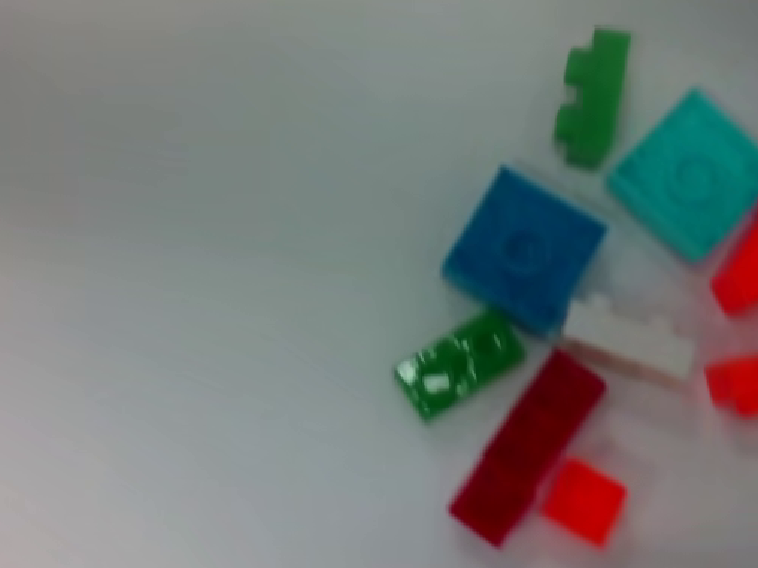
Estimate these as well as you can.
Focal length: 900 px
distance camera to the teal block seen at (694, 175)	23 centimeters
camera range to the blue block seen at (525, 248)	23 centimeters
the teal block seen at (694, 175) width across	3 centimeters
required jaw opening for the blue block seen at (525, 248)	3 centimeters
